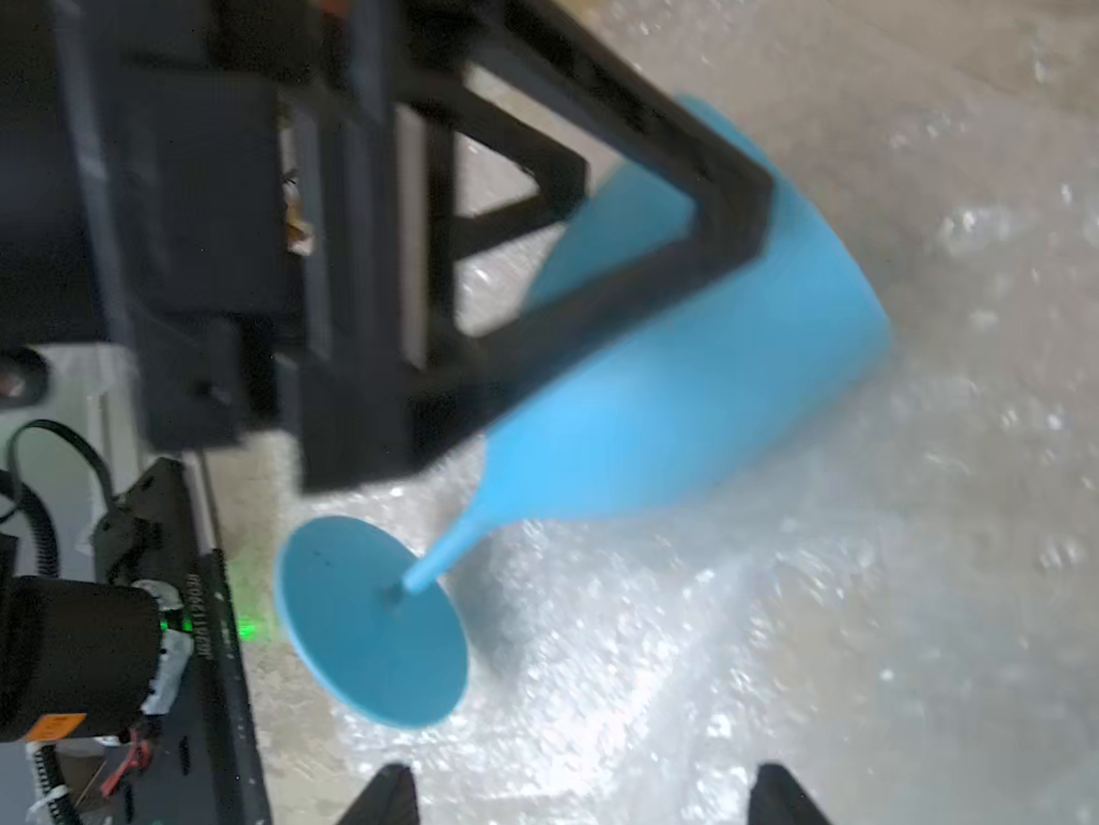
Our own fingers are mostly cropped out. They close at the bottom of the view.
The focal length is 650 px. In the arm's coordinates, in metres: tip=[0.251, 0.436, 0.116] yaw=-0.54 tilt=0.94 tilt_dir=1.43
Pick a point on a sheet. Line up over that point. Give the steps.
Sheet: at (583, 771)
Going straight down, the gripper lands at: (757, 761)
Offset right in the image: about -0.055 m
Offset up in the image: about -0.005 m
Image right, in the arm's axes = (cos(yaw), sin(yaw)) = (cos(-0.54), sin(-0.54)) = (0.858, -0.514)
Image up, in the arm's axes = (-sin(yaw), cos(yaw)) = (0.514, 0.858)
Move = offset right * image right + offset up * image up = -0.055 * (0.858, -0.514) + (-0.005) * (0.514, 0.858) = (-0.050, 0.024) m
Target = tip + move = (0.251, 0.436) + (-0.050, 0.024) = (0.201, 0.460) m
Length of the move = sqrt((-0.050)^2 + 0.024^2) = 0.055 m
Lined up before moving (within 0.02 m)? 0.055 >= 0.02, so no
